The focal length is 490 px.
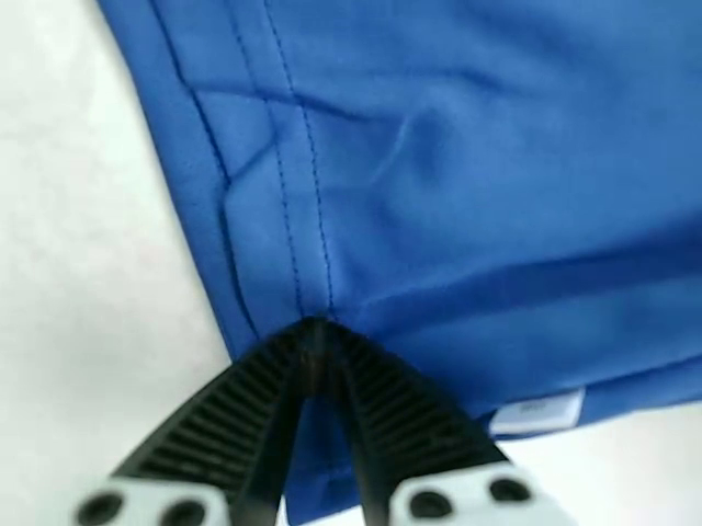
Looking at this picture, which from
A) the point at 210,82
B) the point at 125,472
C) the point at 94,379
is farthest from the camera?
the point at 94,379

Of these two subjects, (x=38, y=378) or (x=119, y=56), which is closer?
(x=119, y=56)

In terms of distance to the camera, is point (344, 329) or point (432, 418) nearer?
point (432, 418)

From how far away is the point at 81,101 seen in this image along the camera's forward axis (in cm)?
11.5

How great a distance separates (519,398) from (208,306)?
0.085 m

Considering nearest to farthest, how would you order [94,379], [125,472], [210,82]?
[125,472], [210,82], [94,379]

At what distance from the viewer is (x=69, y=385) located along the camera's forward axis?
136 mm

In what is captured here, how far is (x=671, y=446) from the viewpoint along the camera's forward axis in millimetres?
127

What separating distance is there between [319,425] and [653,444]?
86 millimetres

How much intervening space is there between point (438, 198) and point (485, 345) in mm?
41

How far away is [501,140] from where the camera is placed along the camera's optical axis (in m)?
0.119

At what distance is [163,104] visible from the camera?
4.40 inches

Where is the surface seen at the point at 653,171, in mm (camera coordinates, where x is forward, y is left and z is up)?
(124, -75, 23)

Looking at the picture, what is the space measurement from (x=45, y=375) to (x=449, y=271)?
4.41 inches

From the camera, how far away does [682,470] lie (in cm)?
12.9

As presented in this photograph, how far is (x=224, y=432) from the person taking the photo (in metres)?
0.087

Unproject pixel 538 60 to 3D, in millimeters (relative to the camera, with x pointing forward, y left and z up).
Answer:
(115, -43, 47)

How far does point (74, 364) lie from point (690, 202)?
0.166 metres

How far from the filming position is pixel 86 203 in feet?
0.398

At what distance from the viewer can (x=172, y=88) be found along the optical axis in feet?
0.364

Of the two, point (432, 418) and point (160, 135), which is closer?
point (432, 418)

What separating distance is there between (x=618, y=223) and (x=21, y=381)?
0.164 meters

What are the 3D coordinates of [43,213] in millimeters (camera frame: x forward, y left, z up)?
(123, 76, 12)
